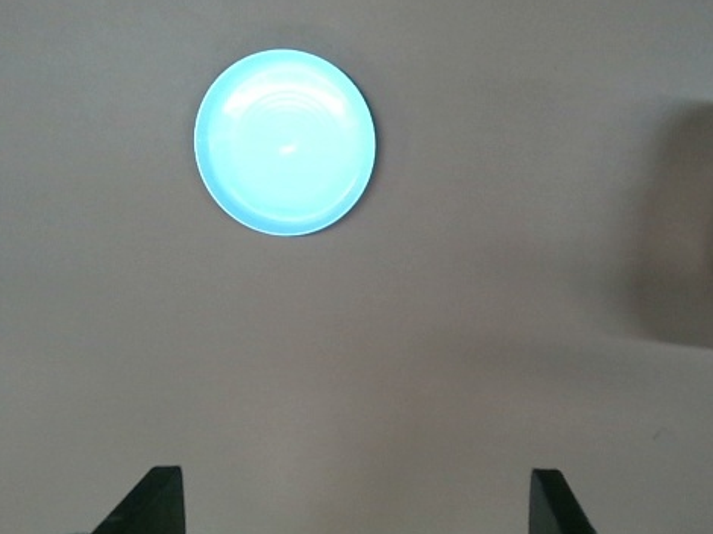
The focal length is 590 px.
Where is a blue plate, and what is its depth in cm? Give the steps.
Location: (285, 128)
Opposite edges: (285, 50), (285, 234)
Apparent size = 234 - 50 = 184 px
Physical size ≈ 18.4 cm
Distance = focal length · physical size / apparent size = 590 · 18.4 / 184 = 59.0 cm
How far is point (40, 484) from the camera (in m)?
0.703
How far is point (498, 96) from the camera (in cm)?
60.1
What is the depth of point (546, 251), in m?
0.632
